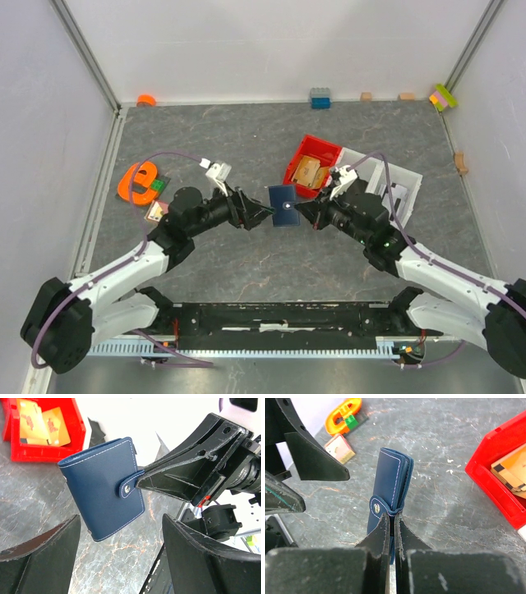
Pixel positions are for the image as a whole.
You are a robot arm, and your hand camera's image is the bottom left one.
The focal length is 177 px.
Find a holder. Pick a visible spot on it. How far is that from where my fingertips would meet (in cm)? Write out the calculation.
Where the fingertips would meet: at (120, 518), depth ≈ 14.9 cm
Holder: at (104, 485), depth ≈ 18.1 cm
Ahead = object depth − fingertip depth = 18.1 − 14.9 = 3.2 cm
Right of the fingertips ≈ -1.7 cm
Down from the fingertips ≈ -3.0 cm
Total distance = √(ahead² + right² + down²) = √(3.2² + (-1.7)² + (-3.0)²) = 4.7 cm
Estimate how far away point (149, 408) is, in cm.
69.8
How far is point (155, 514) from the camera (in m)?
0.485
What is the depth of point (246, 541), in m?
0.841
